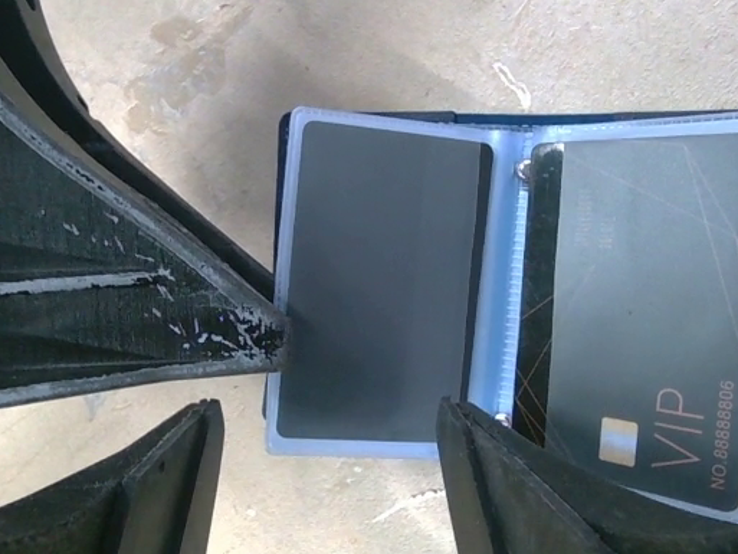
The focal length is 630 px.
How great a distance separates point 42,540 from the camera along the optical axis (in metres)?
0.061

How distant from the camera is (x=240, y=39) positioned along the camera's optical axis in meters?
0.236

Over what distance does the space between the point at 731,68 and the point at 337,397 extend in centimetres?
13.1

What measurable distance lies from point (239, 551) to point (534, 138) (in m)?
0.182

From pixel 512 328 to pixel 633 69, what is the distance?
0.077 meters

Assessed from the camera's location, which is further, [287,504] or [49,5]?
[49,5]

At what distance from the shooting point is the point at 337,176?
0.162m

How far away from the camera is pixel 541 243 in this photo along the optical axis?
16.7cm

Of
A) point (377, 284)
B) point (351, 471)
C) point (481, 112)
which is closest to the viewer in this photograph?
point (377, 284)

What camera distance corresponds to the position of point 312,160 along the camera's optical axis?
0.526ft

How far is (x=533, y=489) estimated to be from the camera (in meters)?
0.087

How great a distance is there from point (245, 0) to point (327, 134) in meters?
0.107

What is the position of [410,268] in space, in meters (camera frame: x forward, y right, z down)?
(0.170, 0.011, -0.002)

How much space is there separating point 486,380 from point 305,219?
2.64 inches

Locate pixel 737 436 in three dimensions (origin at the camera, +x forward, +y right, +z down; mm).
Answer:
(142, 82, 36)

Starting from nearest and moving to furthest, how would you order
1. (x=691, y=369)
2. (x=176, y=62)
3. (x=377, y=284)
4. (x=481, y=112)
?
(x=691, y=369)
(x=377, y=284)
(x=481, y=112)
(x=176, y=62)

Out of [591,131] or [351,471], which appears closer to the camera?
[591,131]

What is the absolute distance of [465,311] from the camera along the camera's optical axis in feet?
0.572

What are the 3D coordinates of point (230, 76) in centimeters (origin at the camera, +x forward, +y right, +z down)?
(23.8, -5.3, -7.7)

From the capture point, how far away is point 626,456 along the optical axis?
0.155 m

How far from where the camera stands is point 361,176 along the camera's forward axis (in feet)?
0.538

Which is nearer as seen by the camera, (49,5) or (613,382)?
(613,382)

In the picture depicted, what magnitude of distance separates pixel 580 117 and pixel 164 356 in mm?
128
